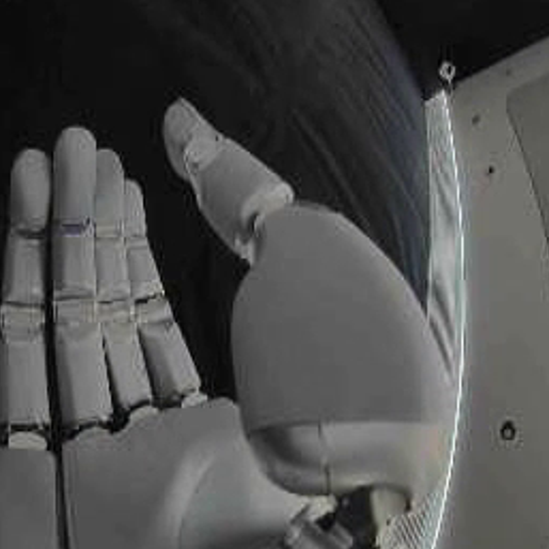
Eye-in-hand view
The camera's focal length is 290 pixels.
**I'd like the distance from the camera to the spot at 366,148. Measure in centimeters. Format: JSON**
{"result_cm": 142.4}

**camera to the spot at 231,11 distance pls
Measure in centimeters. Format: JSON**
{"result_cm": 82.9}

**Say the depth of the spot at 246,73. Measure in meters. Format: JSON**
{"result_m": 0.860}

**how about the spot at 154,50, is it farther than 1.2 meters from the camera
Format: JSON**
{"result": false}

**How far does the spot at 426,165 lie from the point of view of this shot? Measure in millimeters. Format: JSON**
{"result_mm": 2229}

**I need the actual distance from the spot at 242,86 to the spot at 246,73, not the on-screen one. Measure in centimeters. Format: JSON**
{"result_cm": 5.4}

